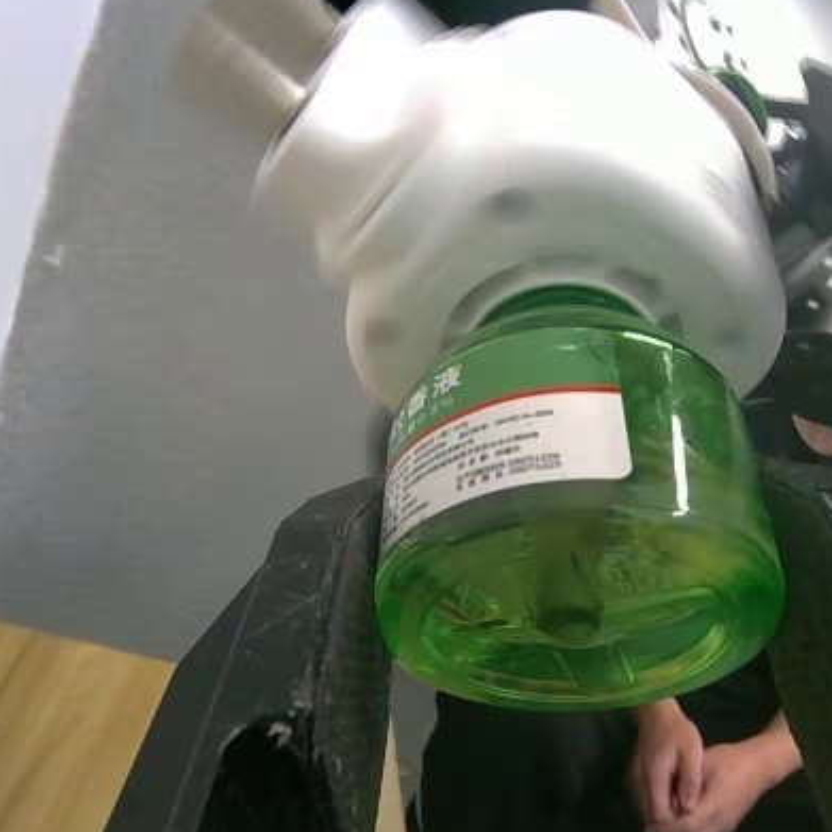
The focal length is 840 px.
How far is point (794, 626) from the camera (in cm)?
8.4
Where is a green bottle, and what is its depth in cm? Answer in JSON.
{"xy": [573, 509], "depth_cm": 7.4}
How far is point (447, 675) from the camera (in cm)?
9.3
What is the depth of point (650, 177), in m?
0.100
